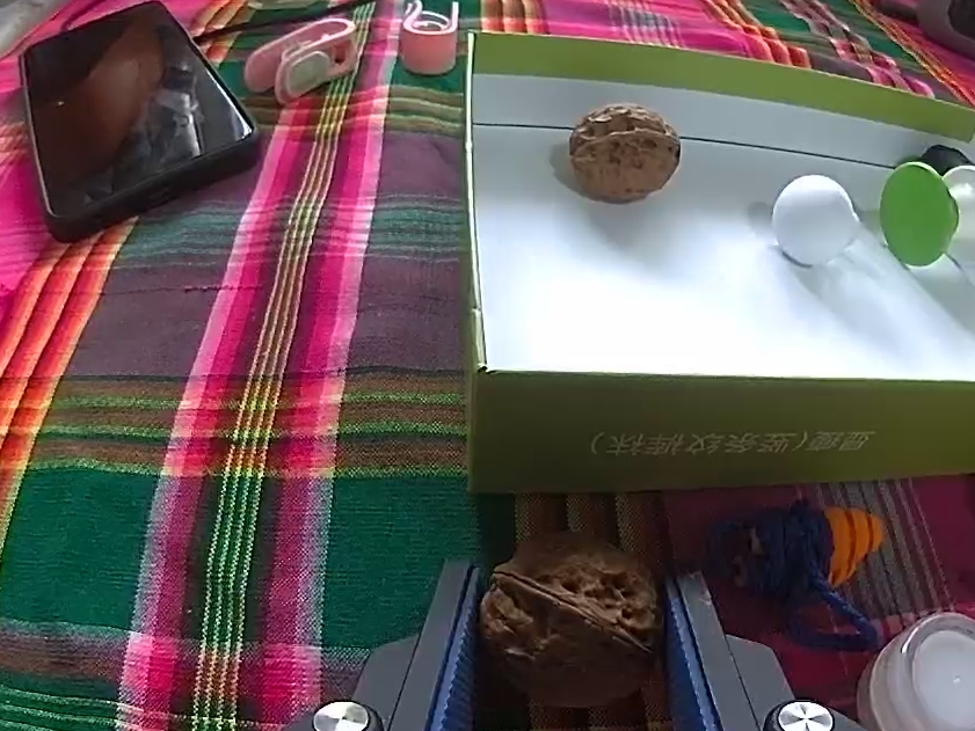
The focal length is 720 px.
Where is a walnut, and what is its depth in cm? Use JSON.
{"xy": [572, 611], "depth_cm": 10.6}
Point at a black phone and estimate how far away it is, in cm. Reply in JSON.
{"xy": [135, 119], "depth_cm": 19.9}
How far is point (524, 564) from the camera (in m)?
0.114
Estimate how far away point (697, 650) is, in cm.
9.4
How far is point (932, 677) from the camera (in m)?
0.110
